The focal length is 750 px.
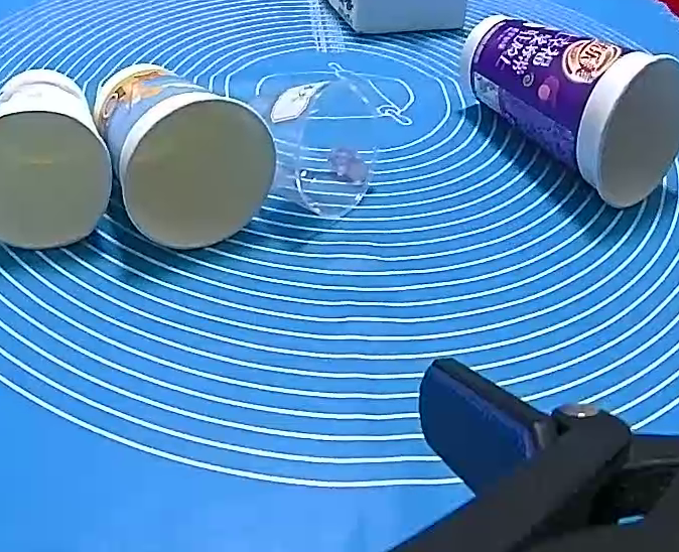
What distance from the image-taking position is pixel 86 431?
0.810 ft

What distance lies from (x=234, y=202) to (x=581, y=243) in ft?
0.548

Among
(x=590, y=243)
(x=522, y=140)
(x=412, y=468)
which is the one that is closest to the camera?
(x=412, y=468)

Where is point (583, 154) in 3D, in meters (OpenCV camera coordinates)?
(0.121, -0.055, 0.351)

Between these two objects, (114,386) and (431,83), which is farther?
(431,83)

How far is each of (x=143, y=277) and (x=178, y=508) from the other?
0.374ft

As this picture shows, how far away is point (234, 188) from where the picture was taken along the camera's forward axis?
12.53 inches

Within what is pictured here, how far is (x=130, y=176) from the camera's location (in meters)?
0.291

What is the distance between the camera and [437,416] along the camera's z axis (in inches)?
5.39

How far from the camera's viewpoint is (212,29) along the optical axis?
19.92 inches

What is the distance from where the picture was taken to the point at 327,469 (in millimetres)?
248

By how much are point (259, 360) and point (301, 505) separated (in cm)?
6.5

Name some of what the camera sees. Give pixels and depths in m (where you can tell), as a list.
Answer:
- blue-patterned cup [192,159]: 0.301 m
- purple cup [579,105]: 0.347 m
- clear plastic cup [328,151]
- blue mat [176,413]: 0.258 m
- white cup [34,162]: 0.290 m

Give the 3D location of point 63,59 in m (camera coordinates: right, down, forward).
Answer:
(-0.180, -0.142, 0.459)

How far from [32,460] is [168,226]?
0.118 meters

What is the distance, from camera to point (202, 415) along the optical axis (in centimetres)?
25.9

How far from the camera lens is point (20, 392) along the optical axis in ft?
0.837

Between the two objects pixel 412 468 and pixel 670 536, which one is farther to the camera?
pixel 412 468
